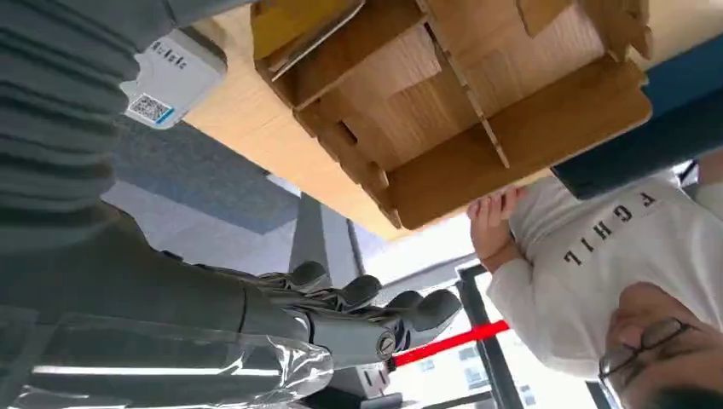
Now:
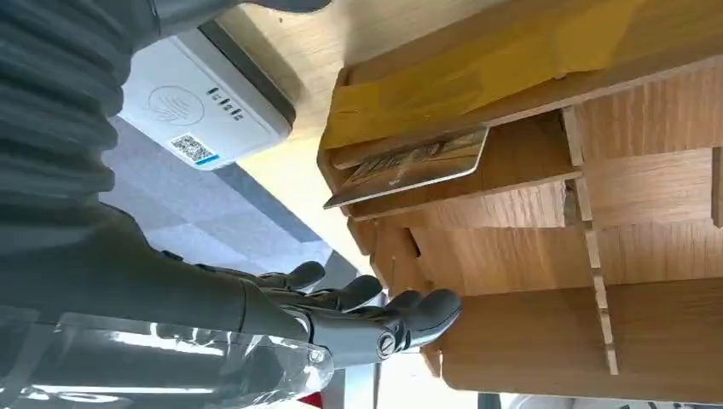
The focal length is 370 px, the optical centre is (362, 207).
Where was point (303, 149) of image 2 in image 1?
[240, 91]
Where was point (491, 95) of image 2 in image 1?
out of view
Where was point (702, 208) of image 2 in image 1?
[518, 26]
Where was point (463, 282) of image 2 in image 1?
[397, 154]
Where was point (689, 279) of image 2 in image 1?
[538, 89]
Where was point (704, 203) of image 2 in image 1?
[518, 21]
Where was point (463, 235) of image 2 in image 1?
[382, 111]
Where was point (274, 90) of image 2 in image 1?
[203, 39]
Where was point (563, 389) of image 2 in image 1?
[481, 191]
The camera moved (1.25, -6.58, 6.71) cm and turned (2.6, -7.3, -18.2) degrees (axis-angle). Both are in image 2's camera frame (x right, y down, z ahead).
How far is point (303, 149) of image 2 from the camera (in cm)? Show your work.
Match in image 1: (240, 91)
Lens distortion: small
Corrected for the turn = (240, 91) rotated by (-2.6, 7.3, 18.2) degrees = (329, 88)
Parallax in y = 88 - 149 = -61 px
Pixels from centre = 88 - 207 = -119 px
Depth = (focal length * move down - pixels from centre * move ahead) / parallax = (370 * (-6.58) - (-119) * 6.71) / (-61) = (-2434.6 - (-798.49)) / (-61) = -1636.11 / (-61) = 26.8 cm
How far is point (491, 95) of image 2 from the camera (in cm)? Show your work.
Match in image 1: out of view, so can't triangulate
Estimated depth ~ 13.8 cm
